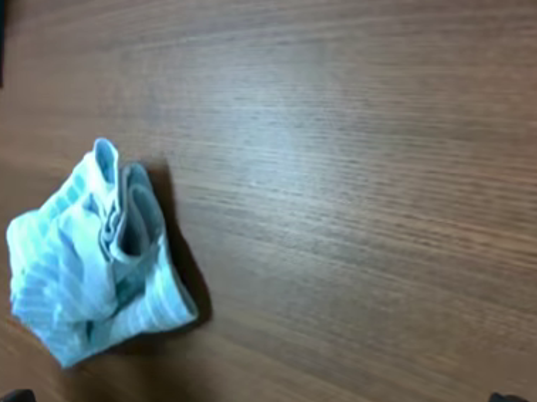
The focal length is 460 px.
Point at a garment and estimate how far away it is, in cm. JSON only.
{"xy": [98, 291], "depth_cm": 29.7}
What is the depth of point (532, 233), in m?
0.20
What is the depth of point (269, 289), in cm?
26.6
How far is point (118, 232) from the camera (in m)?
0.28
